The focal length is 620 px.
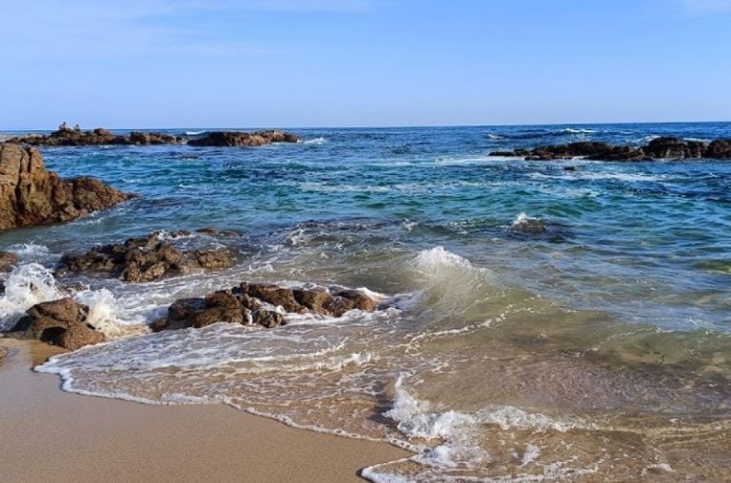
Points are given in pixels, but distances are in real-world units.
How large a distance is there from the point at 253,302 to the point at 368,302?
4.87 ft

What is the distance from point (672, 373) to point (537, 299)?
232 centimetres

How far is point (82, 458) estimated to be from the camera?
438 centimetres

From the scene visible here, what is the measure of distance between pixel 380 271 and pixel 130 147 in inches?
1668

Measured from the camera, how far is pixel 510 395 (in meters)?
5.42

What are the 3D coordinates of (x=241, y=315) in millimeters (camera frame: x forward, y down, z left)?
(7625, 900, 1516)

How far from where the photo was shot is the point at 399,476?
4.10m

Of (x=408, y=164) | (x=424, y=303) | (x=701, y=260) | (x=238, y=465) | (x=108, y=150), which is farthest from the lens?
(x=108, y=150)

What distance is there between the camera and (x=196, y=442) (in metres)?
4.59

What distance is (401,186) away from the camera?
21.5m

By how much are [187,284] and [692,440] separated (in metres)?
7.08

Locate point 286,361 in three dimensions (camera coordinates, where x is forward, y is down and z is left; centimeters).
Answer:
(632, 122, 79)

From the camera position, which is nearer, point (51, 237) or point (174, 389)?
point (174, 389)

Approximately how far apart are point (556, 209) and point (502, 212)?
4.56 feet

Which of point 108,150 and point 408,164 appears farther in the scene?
point 108,150

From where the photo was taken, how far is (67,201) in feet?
52.6

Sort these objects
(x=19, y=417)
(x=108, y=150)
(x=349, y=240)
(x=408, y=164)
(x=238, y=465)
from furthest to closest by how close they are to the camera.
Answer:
(x=108, y=150) → (x=408, y=164) → (x=349, y=240) → (x=19, y=417) → (x=238, y=465)

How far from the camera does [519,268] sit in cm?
981

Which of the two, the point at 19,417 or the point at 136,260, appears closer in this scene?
the point at 19,417

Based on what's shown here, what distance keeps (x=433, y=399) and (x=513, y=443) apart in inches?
36.8

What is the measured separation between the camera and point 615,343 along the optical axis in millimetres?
6629

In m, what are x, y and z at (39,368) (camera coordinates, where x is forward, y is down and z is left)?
(6.26, 1.27, 3.27)

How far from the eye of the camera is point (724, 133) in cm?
6041
